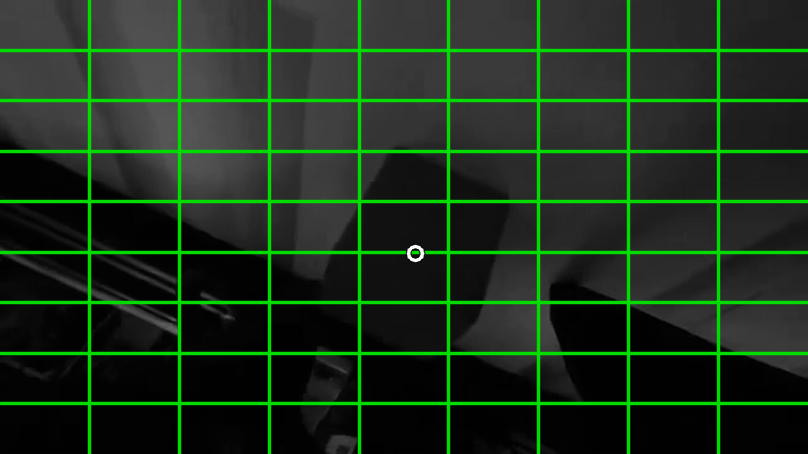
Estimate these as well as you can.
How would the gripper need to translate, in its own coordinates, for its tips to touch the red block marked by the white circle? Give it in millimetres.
left by 8, up by 24, back by 24

